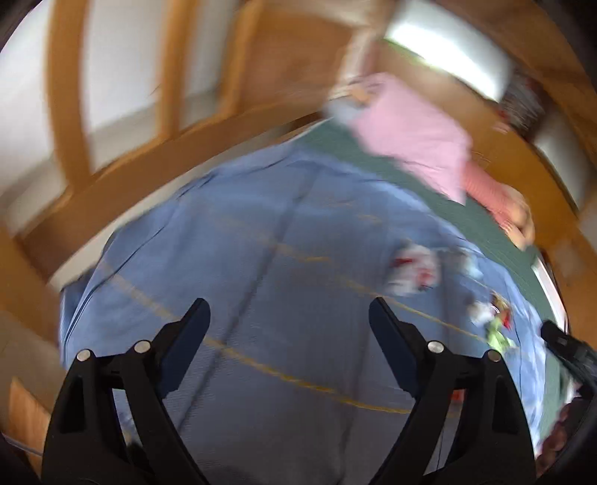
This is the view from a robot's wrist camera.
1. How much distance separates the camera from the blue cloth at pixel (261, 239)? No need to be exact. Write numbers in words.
Thirty-two centimetres
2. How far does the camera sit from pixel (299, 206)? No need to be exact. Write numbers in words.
Thirty-nine centimetres
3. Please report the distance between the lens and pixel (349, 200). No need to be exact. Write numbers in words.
Forty-five centimetres
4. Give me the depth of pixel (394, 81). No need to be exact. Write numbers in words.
Seventy centimetres
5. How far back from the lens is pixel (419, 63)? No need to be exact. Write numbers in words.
Eighty-one centimetres
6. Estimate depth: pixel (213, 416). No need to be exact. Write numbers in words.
Sixteen centimetres
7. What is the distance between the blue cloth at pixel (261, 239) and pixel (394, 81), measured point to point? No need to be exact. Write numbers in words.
Eighty-nine centimetres
